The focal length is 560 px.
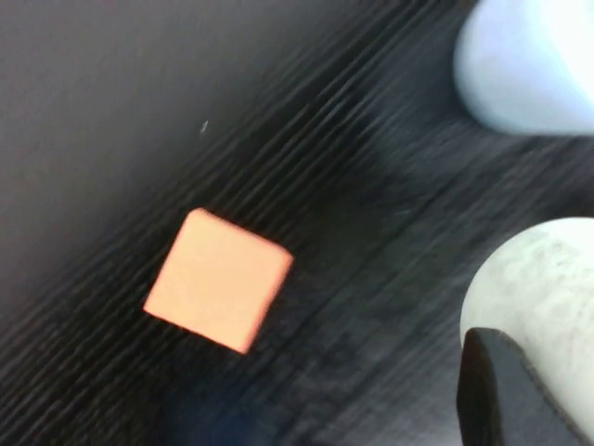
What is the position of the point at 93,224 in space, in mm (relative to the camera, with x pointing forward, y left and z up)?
(237, 86, 2)

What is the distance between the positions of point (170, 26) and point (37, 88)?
60 mm

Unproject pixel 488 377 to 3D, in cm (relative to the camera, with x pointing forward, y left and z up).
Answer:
(9.4, -3.1, -2.5)

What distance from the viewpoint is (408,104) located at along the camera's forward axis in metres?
0.25

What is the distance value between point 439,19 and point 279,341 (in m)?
0.16

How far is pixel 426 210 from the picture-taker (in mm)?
252

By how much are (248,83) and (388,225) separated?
8.7 cm

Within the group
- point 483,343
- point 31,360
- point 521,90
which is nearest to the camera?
point 483,343

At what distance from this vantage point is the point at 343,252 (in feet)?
0.81

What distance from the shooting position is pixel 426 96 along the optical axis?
25.1 centimetres

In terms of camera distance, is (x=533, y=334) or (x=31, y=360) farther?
(x=31, y=360)

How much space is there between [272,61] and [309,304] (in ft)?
0.35

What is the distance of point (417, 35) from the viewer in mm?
249

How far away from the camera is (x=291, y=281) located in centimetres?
24.5

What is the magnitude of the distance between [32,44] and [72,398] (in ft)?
0.48

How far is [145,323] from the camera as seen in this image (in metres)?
0.24

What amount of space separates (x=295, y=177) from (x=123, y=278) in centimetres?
8.4

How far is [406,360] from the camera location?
0.25 meters

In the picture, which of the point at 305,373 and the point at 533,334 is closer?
the point at 533,334

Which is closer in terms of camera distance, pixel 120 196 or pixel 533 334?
pixel 533 334

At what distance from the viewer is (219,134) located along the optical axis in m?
0.24

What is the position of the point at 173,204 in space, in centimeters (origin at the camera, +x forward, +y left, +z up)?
(24.0, 5.3, 1.0)

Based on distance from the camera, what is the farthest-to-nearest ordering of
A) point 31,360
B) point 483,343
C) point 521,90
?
point 31,360 → point 521,90 → point 483,343
